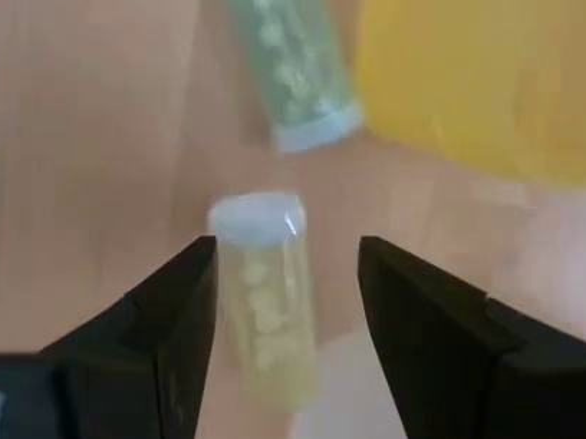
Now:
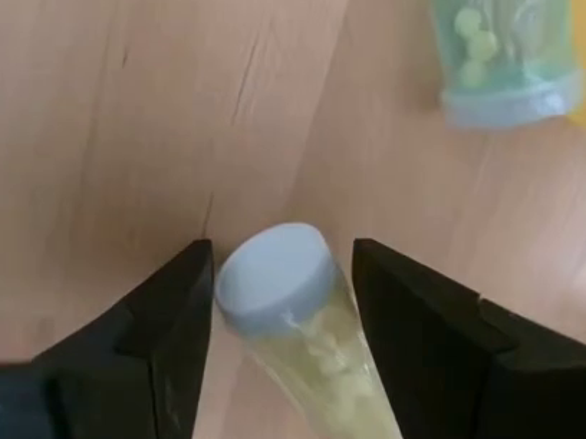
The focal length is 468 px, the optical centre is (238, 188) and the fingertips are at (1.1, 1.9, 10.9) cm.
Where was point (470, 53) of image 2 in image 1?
[293, 94]
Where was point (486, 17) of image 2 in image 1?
[292, 69]
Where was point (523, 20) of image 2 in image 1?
[311, 69]
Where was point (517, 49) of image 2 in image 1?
[314, 89]
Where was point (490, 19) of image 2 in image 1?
[295, 70]
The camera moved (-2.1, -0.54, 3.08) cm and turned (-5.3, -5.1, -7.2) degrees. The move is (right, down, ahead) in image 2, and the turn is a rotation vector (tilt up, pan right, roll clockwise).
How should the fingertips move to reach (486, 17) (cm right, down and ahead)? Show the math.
Match in image 1: (292, 69)
Lens distortion: small
With the camera's turn undone = (292, 69) rotated by (5.3, 5.1, 7.2) degrees = (355, 30)
Disparity in x = 355 − 486 = -131 px
Pixels from centre = 355 − 238 = 117 px
Depth = (focal length × move right − pixels from centre × move ahead) ÷ disparity = (468 × (-2.1) − 117 × 3.08) ÷ (-131) = (-982.8 − 360.36) ÷ (-131) = -1343.16 ÷ (-131) = 10.3 cm
Right of the camera = (x − centre x) × depth ÷ focal length = (486 − 238) × 10.3 ÷ 468 = 5.5 cm
Down from the camera = (y − centre y) × depth ÷ focal length = (17 − 188) × 10.3 ÷ 468 = -3.8 cm
Offset = (right, down, depth) − fingertips = (5.5, -3.8, 10.3) − (1.1, 1.9, 10.9) = (4.4, -5.7, -0.6) cm
Would closing now pinch that exact spot? no
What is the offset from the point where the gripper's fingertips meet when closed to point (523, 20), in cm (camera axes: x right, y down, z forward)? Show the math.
Match in image 1: (311, 69)
Lens distortion: small
With the camera's turn undone = (311, 69) rotated by (5.3, 5.1, 7.2) degrees = (375, 32)
Disparity in x = 375 − 523 = -148 px
Pixels from centre = 375 − 238 = 137 px
Depth = (focal length × move right − pixels from centre × move ahead) ÷ disparity = (468 × (-2.1) − 137 × 3.08) ÷ (-148) = (-982.8 − 421.96) ÷ (-148) = -1404.76 ÷ (-148) = 9.5 cm
Right of the camera = (x − centre x) × depth ÷ focal length = (523 − 238) × 9.5 ÷ 468 = 5.8 cm
Down from the camera = (y − centre y) × depth ÷ focal length = (20 − 188) × 9.5 ÷ 468 = -3.4 cm
Offset = (right, down, depth) − fingertips = (5.8, -3.4, 9.5) − (1.1, 1.9, 10.9) = (4.7, -5.3, -1.4) cm
Would closing now pinch that exact spot? no
